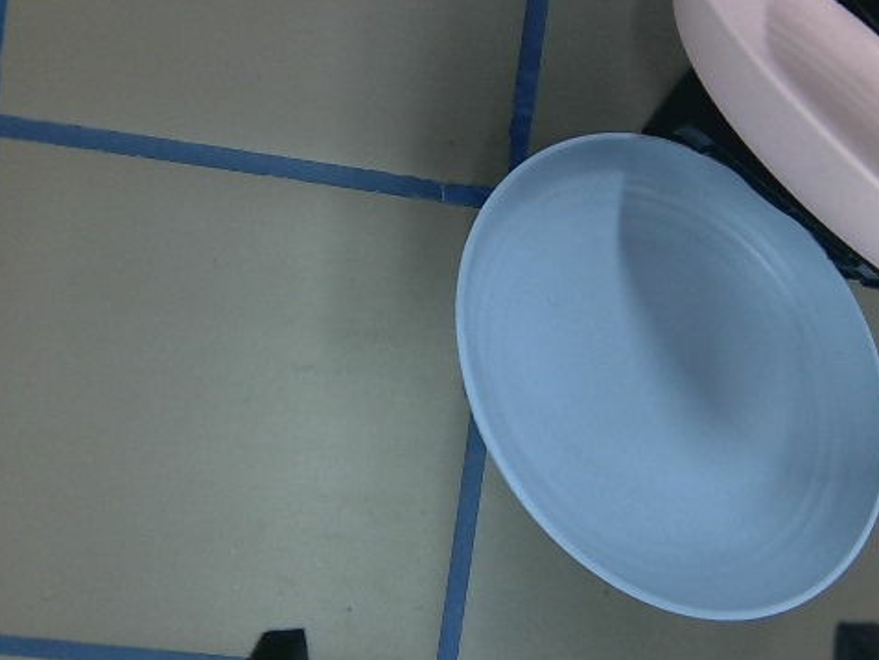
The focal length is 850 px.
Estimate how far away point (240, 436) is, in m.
0.401
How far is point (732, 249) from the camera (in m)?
0.385
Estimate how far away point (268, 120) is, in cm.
38.8
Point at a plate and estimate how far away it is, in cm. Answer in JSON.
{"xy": [675, 389], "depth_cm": 37.1}
